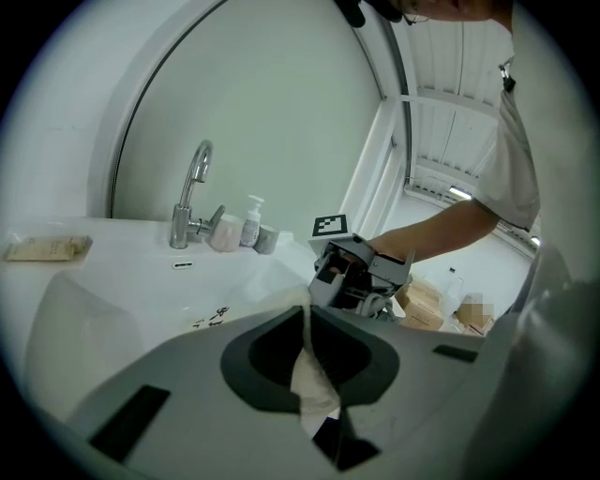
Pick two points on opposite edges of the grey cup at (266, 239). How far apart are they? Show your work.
Real span ~ 10.1 cm
Edges: (262, 253), (271, 227)
Span in pixels = sqrt((271 - 262)**2 + (253 - 227)**2) = 28 px
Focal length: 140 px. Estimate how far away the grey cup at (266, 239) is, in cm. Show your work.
Distance from the camera = focal length * real span / span in pixels = 140 * 10.1 / 28 = 50.5 cm
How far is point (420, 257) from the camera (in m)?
0.174
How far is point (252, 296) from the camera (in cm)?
43.2
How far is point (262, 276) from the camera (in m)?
0.491
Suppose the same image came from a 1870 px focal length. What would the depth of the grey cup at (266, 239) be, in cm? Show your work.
Distance from the camera = focal length * real span / span in pixels = 1870 * 10.1 / 28 = 674.5 cm
